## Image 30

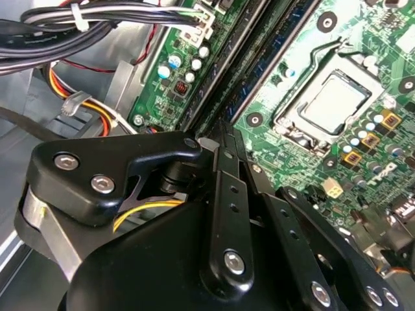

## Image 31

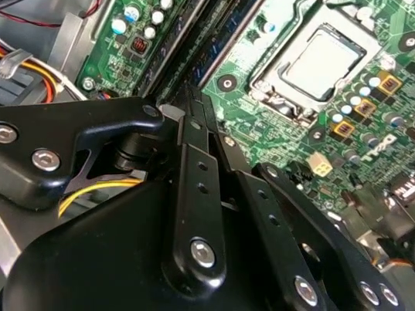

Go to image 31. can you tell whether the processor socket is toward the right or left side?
right
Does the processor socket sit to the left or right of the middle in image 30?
right
